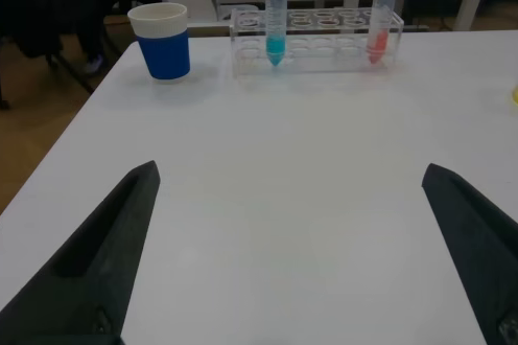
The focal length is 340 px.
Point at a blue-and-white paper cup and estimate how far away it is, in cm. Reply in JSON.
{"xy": [158, 20], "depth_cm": 41.9}
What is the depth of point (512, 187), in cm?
32.0
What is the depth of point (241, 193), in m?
0.320
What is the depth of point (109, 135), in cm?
39.6
